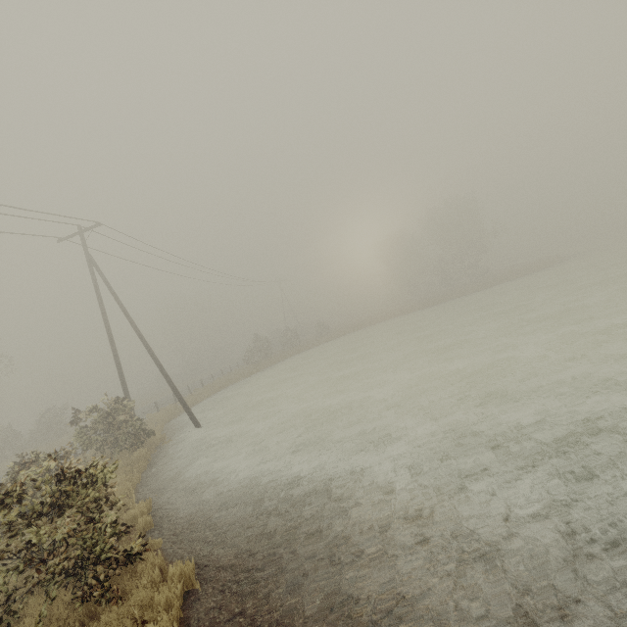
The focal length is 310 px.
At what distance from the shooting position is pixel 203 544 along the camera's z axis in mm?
6043

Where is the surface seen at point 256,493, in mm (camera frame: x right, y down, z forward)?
(-1355, 4249, 7410)

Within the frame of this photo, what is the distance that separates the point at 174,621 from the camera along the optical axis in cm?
404

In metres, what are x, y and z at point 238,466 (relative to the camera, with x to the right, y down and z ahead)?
(-2.26, 4.62, 9.45)

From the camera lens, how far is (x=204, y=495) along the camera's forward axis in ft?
27.0

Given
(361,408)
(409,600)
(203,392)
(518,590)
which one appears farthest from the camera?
(203,392)

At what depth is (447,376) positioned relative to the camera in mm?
11805

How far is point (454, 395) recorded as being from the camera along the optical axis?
971cm

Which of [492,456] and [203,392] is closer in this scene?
[492,456]

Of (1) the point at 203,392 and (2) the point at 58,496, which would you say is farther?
(1) the point at 203,392

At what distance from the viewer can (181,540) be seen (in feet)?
21.1

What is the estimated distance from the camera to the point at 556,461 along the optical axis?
521 centimetres

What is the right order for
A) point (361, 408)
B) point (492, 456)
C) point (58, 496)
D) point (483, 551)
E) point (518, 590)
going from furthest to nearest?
point (361, 408)
point (492, 456)
point (58, 496)
point (483, 551)
point (518, 590)

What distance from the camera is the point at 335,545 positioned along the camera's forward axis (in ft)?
16.0

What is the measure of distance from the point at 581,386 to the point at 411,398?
453cm

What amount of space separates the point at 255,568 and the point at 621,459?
5.91 metres

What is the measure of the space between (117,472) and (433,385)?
11.9 m

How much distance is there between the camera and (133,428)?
45.7 ft

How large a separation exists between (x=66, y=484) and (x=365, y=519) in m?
5.03

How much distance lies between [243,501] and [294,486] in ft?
4.08

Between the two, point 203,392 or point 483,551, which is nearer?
point 483,551
